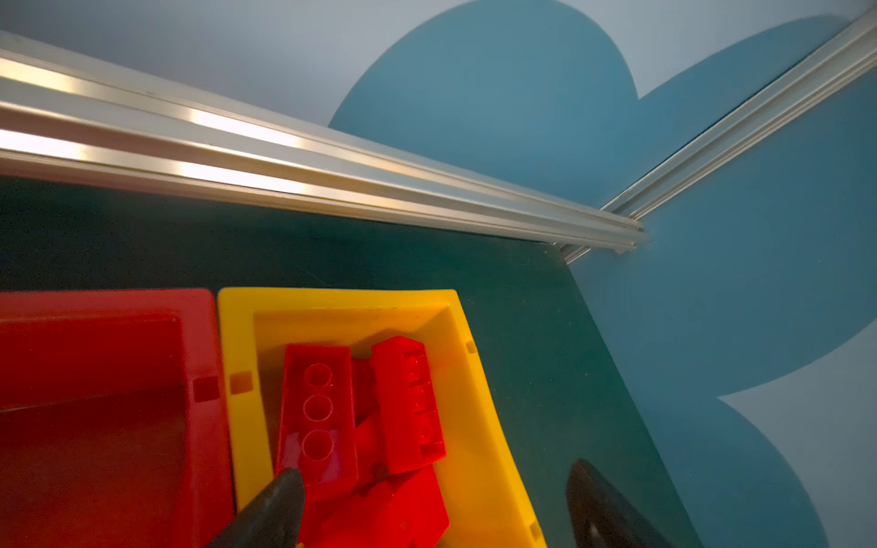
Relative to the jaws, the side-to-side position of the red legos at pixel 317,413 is 50 mm to the left.
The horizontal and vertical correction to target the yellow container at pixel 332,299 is 43 mm to the left and 25 mm up.
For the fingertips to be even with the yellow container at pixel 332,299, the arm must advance 63 mm.
